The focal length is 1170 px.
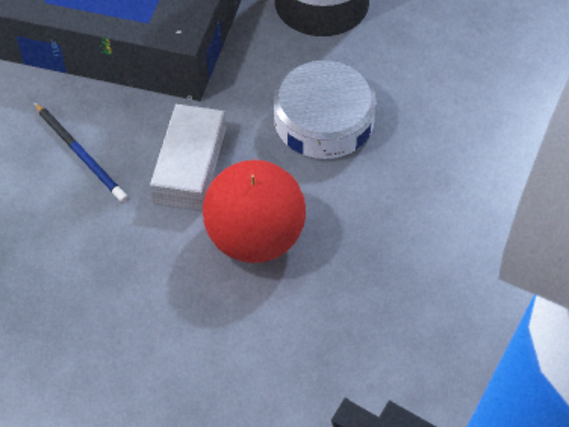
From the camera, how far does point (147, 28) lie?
971 mm

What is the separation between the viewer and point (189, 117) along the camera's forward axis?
959 millimetres

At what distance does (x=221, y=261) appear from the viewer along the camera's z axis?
0.92 metres

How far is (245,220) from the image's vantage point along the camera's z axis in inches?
33.83

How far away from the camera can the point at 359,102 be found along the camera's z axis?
0.96 metres

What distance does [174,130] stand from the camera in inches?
37.46

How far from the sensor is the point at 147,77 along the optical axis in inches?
39.20

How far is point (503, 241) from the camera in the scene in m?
0.92
